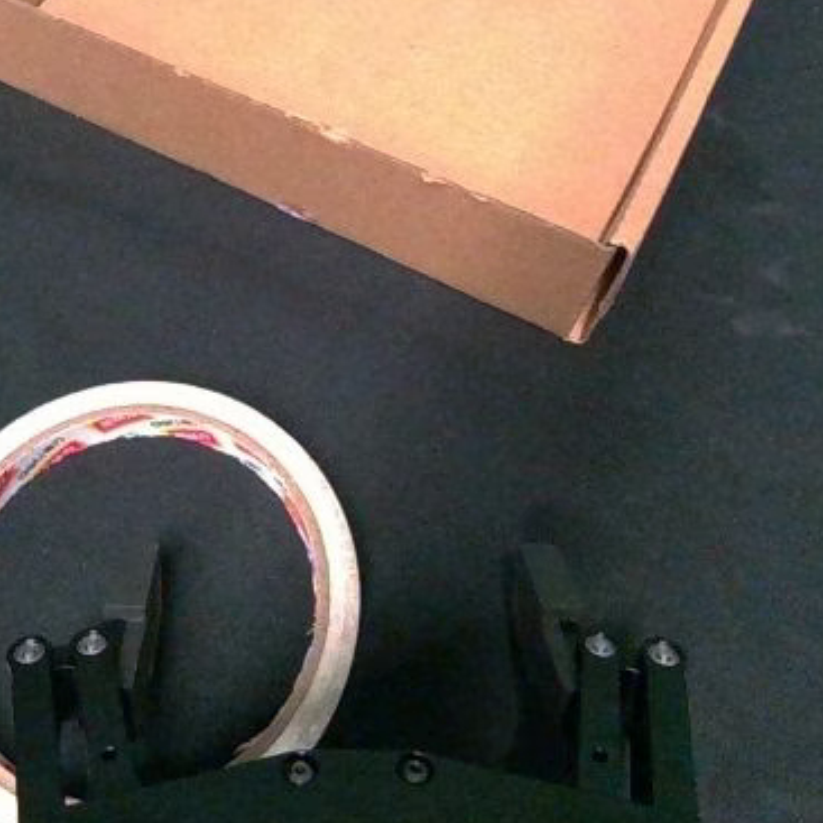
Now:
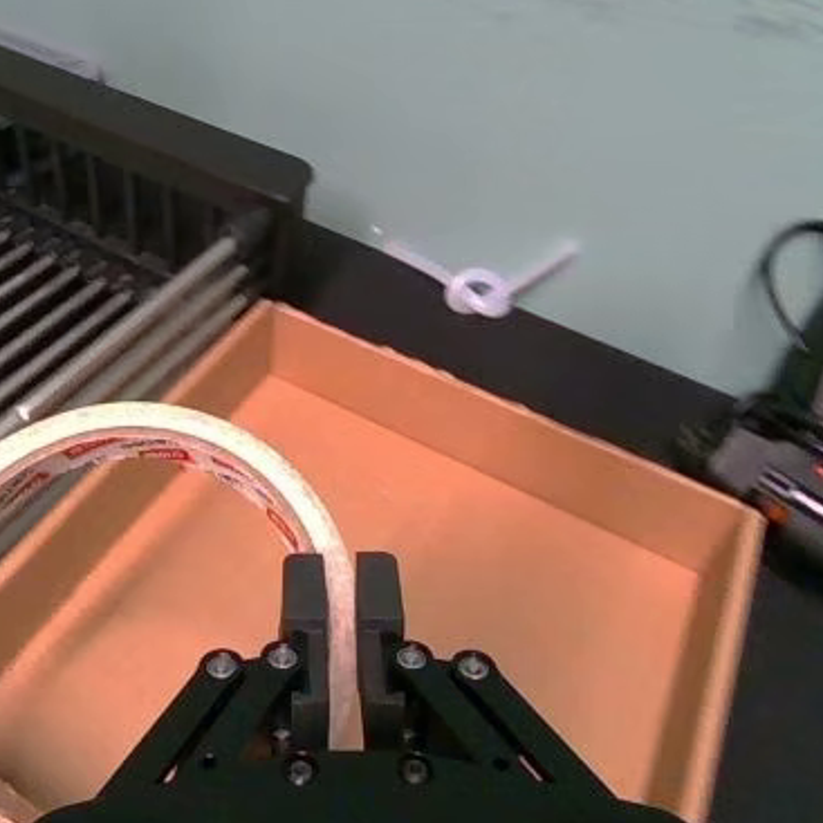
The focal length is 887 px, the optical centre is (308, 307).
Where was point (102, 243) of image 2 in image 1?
out of view
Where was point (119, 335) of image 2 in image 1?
out of view
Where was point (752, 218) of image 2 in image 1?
out of view
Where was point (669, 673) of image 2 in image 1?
out of view
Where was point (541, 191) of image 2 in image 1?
out of view
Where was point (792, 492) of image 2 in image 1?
out of view
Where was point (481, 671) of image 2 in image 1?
on the gripper
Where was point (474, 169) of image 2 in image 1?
out of view
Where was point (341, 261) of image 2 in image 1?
out of view
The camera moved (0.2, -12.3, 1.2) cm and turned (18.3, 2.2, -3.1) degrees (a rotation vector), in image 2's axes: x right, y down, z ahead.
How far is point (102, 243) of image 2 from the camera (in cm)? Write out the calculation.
In image 1: out of view, so can't triangulate
Depth ~ 42.3 cm
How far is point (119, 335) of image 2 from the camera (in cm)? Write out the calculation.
In image 1: out of view, so can't triangulate
Depth ~ 29.2 cm
